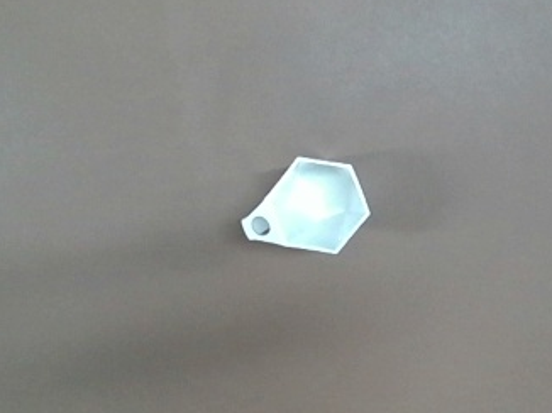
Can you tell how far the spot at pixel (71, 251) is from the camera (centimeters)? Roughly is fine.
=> 69 centimeters
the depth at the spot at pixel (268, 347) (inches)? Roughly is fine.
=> 27 inches
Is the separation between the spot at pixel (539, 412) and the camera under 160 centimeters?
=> Yes
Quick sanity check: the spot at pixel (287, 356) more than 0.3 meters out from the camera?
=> Yes
